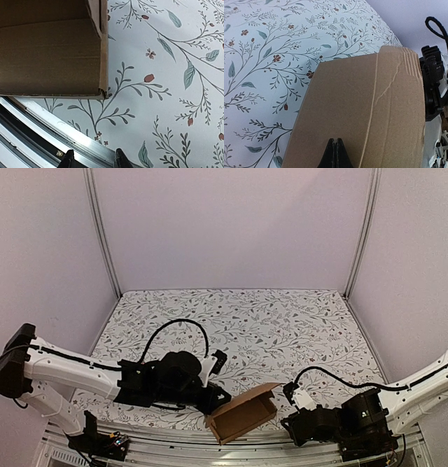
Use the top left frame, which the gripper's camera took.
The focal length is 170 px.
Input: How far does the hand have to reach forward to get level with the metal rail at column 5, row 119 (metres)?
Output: 0.066 meters.
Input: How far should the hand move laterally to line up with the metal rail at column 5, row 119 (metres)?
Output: 0.096 meters to the left.
